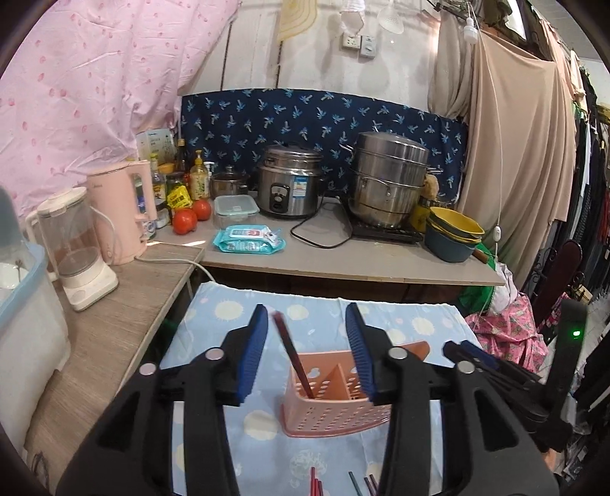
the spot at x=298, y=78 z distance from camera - 929 mm
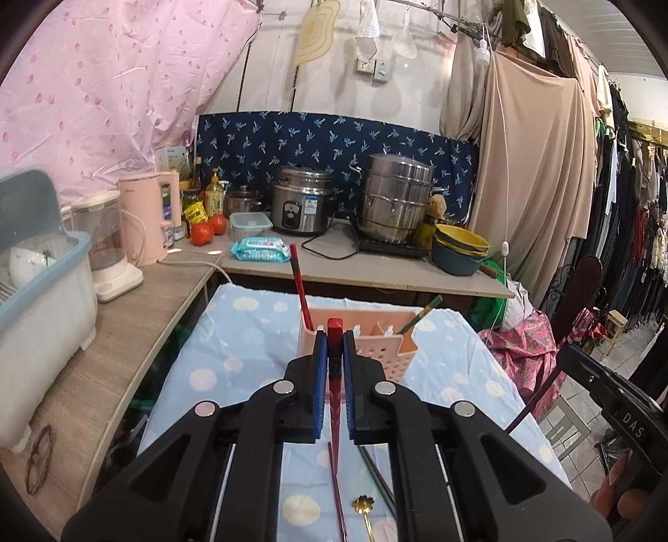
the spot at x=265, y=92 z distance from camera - 1048 mm
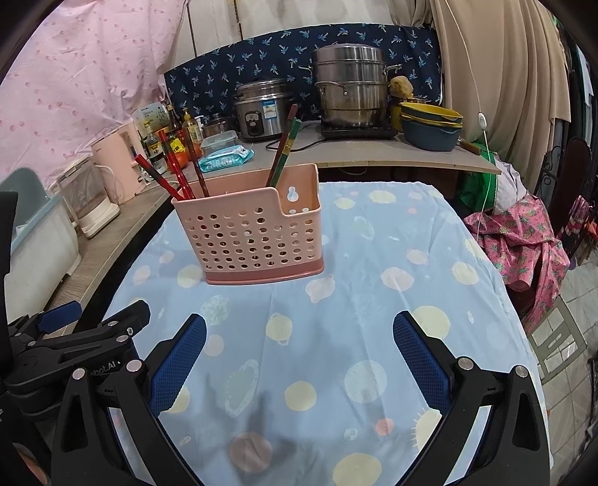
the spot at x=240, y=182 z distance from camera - 301 mm
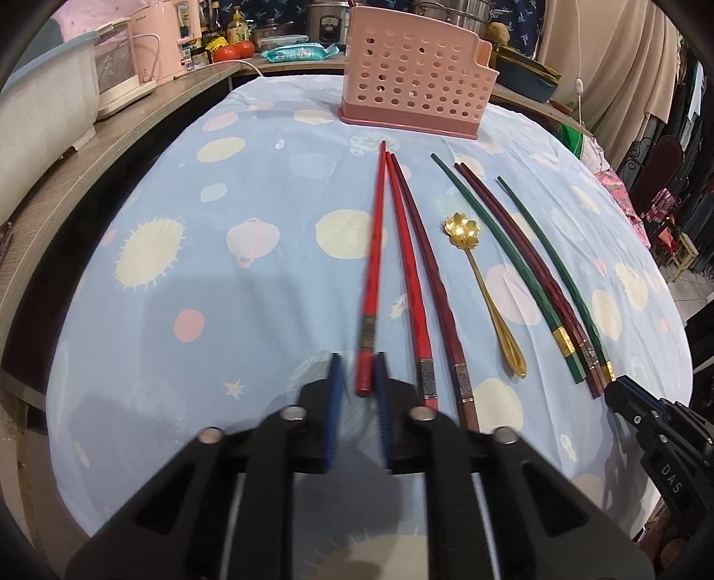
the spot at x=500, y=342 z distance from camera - 138 mm
